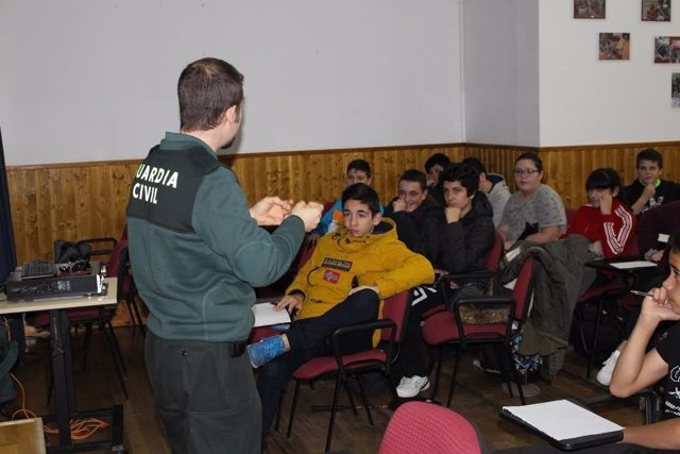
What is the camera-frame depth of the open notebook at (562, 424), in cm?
216.4
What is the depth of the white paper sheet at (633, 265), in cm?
468.4
